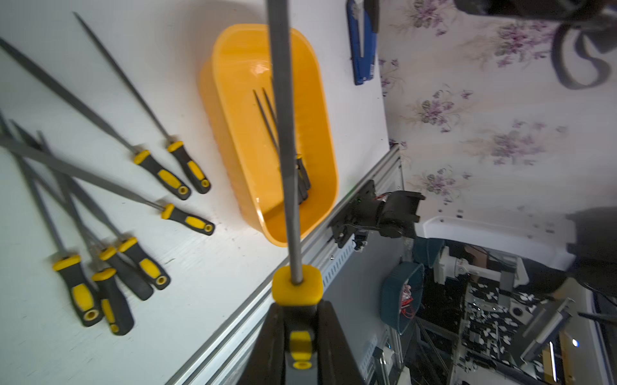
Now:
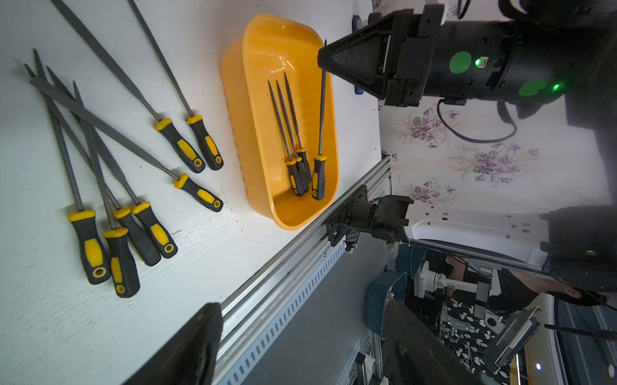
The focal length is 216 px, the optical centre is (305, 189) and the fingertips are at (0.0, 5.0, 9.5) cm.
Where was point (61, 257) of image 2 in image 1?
[51, 305]
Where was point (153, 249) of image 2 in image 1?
[144, 284]
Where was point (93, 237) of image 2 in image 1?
[80, 282]
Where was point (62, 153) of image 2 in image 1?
[38, 206]
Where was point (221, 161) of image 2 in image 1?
[208, 184]
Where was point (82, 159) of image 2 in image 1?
[60, 208]
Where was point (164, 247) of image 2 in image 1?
[155, 280]
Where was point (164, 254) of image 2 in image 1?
[157, 286]
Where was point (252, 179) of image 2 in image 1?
[242, 197]
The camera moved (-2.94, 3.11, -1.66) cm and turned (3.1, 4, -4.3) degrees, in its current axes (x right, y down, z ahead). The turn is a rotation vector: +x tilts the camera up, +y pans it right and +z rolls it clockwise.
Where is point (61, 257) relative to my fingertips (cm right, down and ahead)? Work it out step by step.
Match in image 1: (51, 305)
Lens distortion: small
Corrected for the turn = (51, 305) rotated by (-3.1, -4, 4.3) degrees = (-7, 310)
Parallax in x = -7 - 61 = -68 px
Pixels from centre = -7 - 305 = -312 px
Depth = (focal length · move right - pixels from centre · move ahead) / parallax = (216 · (-2.94) - (-312) · (-1.66)) / (-68) = (-635.04 - 517.92) / (-68) = -1152.96 / (-68) = 17.0 cm
Right of the camera ≈ -19.2 cm
Down from the camera ≈ 5.0 cm
From the fingertips = (right, down, depth) - fingertips = (-19.2, 5.0, 17.0) - (0.0, 5.0, 9.5) = (-19.2, 0.0, 7.5) cm
Between the fingers? no
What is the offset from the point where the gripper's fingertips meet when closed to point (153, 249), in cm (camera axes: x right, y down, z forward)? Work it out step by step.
Match in image 1: (144, 284)
Lens distortion: small
Corrected for the turn = (144, 284) rotated by (-3.1, -4, 4.3) degrees = (107, 290)
Parallax in x = 107 - 153 = -46 px
Pixels from centre = 107 - 305 = -198 px
Depth = (focal length · move right - pixels from centre · move ahead) / parallax = (216 · (-2.94) - (-198) · (-1.66)) / (-46) = (-635.04 - 328.68) / (-46) = -963.72 / (-46) = 21.0 cm
Right of the camera ≈ -14.7 cm
Down from the camera ≈ 5.5 cm
From the fingertips = (right, down, depth) - fingertips = (-14.7, 5.5, 21.0) - (0.0, 5.0, 9.5) = (-14.7, 0.5, 11.5) cm
Between the fingers? no
